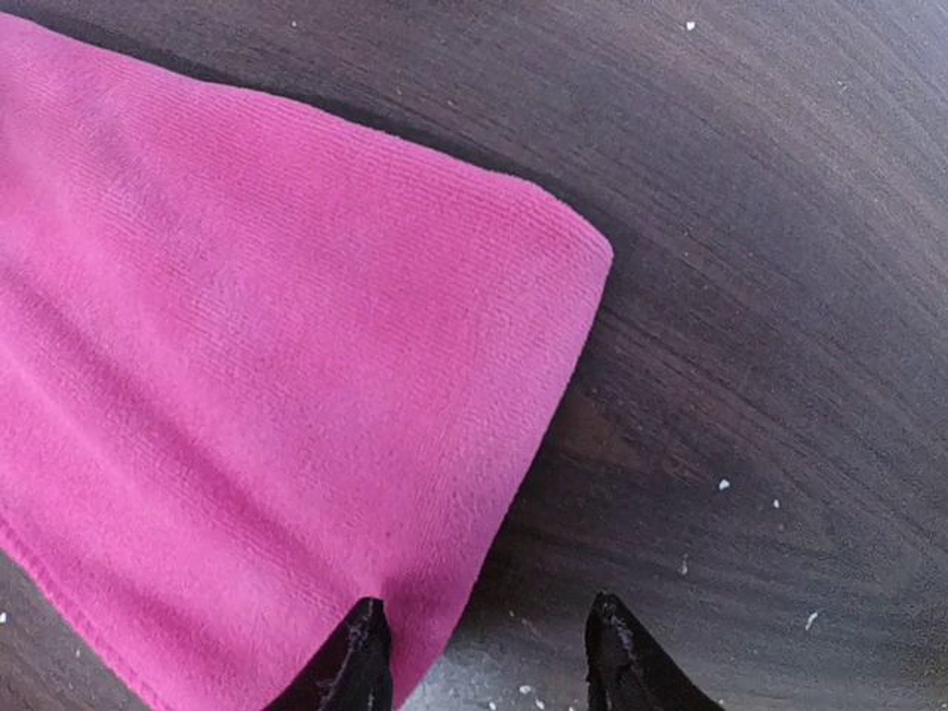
how much sideways and how much vertical for the gripper to target the pink towel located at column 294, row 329
Measure in mm. Number only. Positive means right and up.
(-44, +48)

How far is the pink towel from me, looking through this camera? Measure in mm. Number only.
108

